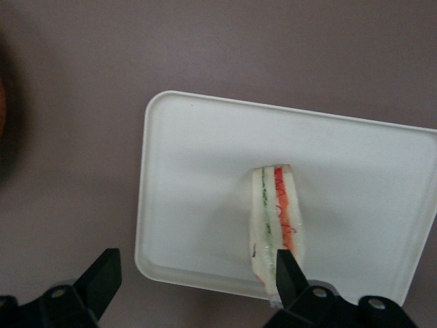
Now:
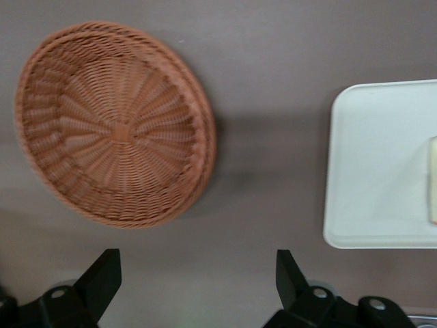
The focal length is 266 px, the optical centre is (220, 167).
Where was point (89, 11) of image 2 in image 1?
out of view
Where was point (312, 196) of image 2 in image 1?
[127, 212]
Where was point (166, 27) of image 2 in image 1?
out of view
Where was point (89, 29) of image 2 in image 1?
out of view
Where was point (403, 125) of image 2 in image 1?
[225, 148]
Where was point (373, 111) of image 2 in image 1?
[193, 125]
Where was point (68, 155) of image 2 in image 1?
out of view
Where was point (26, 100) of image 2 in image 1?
out of view
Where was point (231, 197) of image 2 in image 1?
[37, 196]
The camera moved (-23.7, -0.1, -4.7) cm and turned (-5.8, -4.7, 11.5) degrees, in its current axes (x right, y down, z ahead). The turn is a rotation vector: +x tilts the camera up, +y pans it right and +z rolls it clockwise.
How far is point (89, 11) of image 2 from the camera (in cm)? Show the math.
Same point in image 1: out of view, so can't triangulate
Depth: about 36.7 cm
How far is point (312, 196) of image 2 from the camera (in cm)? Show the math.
Same point in image 1: (127, 212)
Lens distortion: small
With the camera's turn undone = (127, 212) rotated by (5.8, 4.7, -11.5) degrees = (160, 199)
Shift in x = 160 - 312 = -152 px
Pixels from centre = 160 - 220 = -60 px
Depth = (focal length * move right - pixels from centre * move ahead) / shift = (266 * (-23.7) - (-60) * (-4.7)) / (-152) = (-6304.2 - 282) / (-152) = -6586.2 / (-152) = 43.3 cm
